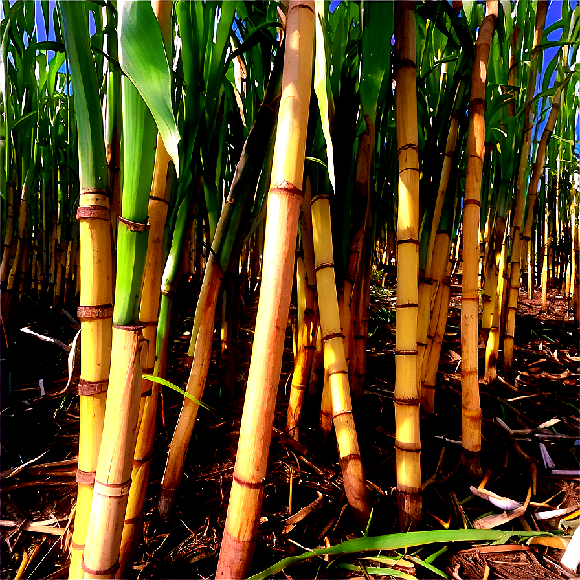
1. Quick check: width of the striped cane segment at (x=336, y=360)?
3.1 centimeters
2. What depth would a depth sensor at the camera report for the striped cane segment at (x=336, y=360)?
74.8 centimeters
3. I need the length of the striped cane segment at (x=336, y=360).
55.4 centimeters
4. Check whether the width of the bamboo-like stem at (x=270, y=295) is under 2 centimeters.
No
